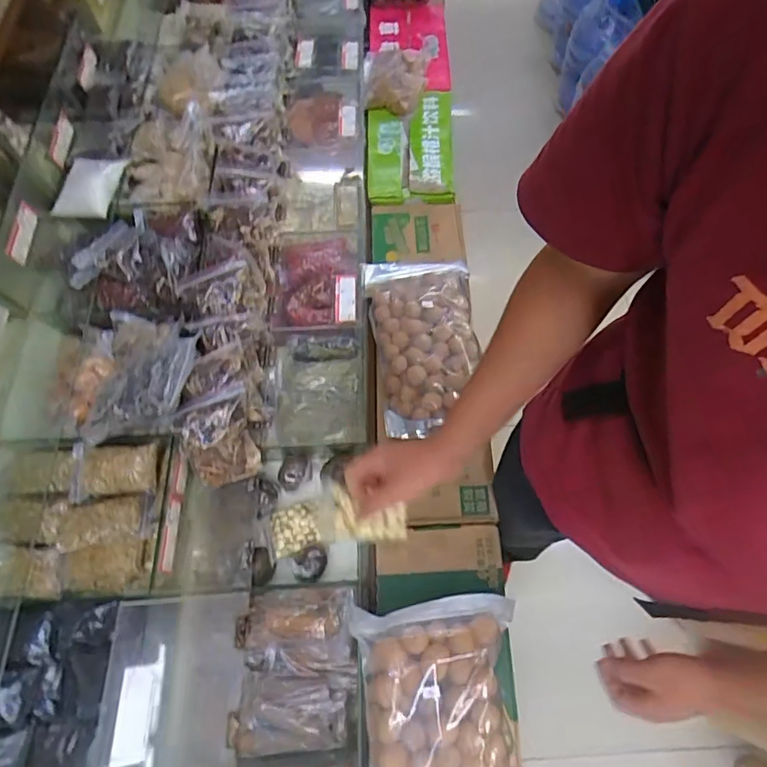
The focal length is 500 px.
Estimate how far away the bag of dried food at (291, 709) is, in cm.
68.0
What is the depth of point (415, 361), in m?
0.863
